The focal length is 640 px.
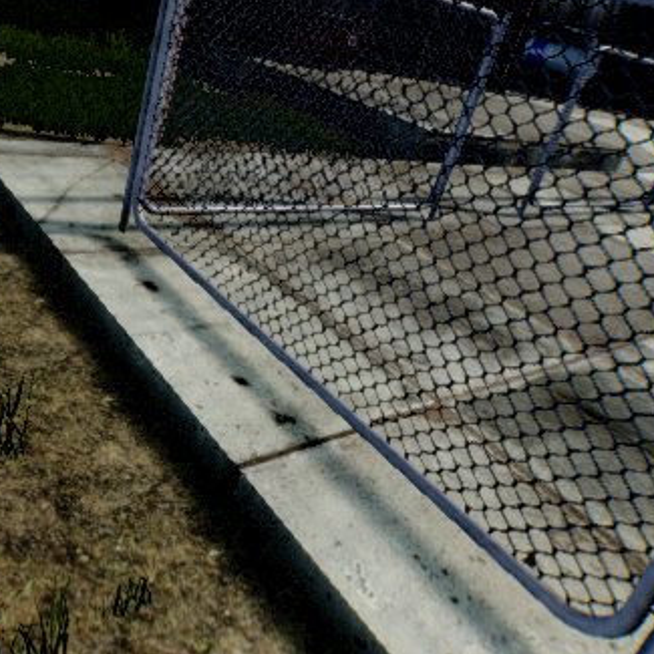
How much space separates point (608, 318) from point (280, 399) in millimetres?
3739

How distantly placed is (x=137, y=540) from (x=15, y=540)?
46cm

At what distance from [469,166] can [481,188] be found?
4.90 ft

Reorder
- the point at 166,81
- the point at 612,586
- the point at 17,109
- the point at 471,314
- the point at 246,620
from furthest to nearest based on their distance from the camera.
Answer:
the point at 17,109 > the point at 471,314 > the point at 166,81 > the point at 612,586 > the point at 246,620

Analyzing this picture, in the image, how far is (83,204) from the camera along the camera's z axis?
15.7 feet

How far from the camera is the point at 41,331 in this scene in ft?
11.5

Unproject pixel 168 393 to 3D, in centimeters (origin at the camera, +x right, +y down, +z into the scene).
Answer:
(-81, 32, 322)

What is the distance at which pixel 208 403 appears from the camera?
317 cm

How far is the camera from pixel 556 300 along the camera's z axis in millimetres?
6054

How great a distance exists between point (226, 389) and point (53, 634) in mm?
1499

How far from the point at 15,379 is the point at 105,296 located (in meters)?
0.79

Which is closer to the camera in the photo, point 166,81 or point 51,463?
point 51,463

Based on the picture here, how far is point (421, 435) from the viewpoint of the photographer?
11.6ft

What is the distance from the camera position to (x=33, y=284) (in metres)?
3.90

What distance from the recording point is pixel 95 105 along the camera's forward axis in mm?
7646

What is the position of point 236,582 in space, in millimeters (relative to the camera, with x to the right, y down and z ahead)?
(-368, 959, 2594)

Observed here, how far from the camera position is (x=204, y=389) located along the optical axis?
10.7ft

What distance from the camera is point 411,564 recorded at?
9.01 feet

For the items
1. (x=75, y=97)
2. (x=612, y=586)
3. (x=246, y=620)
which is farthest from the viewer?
(x=75, y=97)

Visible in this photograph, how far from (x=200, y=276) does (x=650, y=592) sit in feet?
8.61

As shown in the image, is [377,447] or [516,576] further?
[377,447]

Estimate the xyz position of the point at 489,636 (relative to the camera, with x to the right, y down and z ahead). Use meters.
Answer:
(0.55, 1.07, 2.58)
